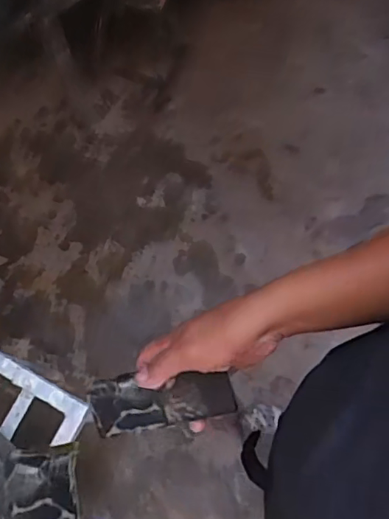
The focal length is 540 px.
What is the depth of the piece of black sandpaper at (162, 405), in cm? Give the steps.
Edge pixels: (91, 410), (232, 386)
True span ≈ 13.9 cm
Span in pixels = √((232 - 91)² + (410 - 386)²) = 143 px
Distance from the camera = focal length · true span / span in pixels = 540 · 13.9 / 143 = 52.5 cm
